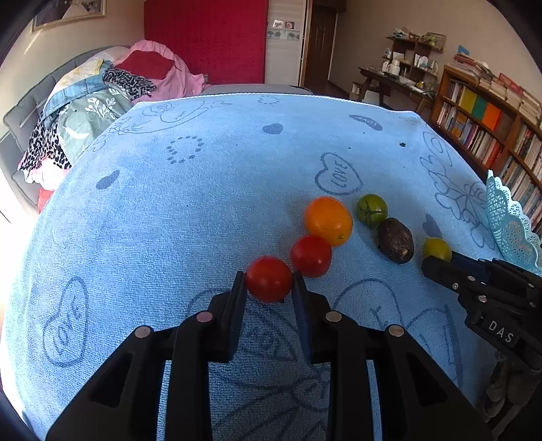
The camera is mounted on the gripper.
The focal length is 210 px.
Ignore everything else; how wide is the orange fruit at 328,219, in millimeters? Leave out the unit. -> 37
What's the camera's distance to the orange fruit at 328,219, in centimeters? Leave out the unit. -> 14.0
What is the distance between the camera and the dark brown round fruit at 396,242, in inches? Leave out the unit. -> 5.3
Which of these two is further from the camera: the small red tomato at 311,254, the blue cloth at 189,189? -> blue cloth
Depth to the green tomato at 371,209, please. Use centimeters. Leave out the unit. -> 16.1
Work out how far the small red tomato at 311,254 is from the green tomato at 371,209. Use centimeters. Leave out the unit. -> 7.7
